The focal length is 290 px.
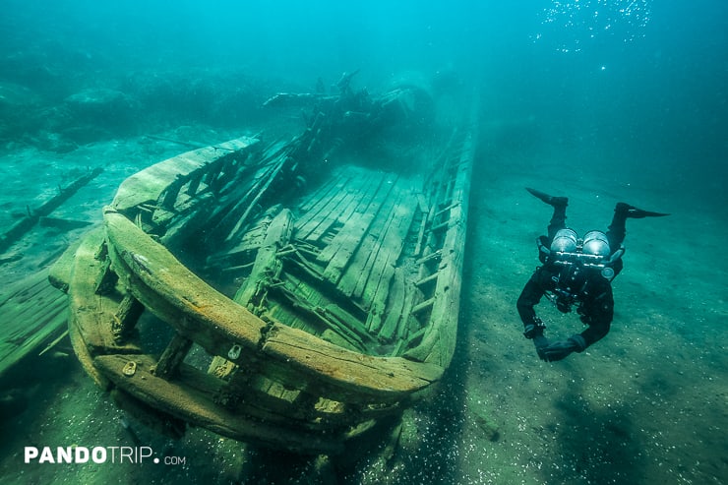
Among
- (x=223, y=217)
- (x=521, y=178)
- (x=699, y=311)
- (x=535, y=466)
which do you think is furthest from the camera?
(x=521, y=178)

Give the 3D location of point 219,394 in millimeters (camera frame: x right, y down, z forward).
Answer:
(-968, 1024, 1955)

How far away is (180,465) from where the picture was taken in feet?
9.53

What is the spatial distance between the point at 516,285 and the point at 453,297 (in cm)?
334

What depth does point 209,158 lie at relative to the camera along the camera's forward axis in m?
5.04

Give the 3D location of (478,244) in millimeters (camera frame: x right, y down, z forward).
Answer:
(3325, 57, 8445)

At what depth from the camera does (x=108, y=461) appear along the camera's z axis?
2900 mm

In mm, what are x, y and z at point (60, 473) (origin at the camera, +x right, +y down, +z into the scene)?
(-2888, 2200, 2770)

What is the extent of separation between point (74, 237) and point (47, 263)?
3.76 feet

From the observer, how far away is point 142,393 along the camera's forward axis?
5.72 feet

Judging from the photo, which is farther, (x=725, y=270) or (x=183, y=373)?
(x=725, y=270)

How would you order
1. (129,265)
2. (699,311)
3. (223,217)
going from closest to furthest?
(129,265) → (223,217) → (699,311)

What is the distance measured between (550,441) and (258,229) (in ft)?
17.8

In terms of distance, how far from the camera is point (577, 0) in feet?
242

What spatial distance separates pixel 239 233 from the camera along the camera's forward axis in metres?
5.39

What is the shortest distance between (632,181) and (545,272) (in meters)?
19.1

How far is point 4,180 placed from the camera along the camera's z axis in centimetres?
867

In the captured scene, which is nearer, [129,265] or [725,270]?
[129,265]

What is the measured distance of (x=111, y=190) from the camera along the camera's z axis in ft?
28.7

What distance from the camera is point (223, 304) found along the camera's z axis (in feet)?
5.82

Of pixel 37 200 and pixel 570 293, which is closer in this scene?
pixel 570 293

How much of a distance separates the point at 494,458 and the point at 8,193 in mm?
12927

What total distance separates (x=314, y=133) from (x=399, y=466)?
8749mm
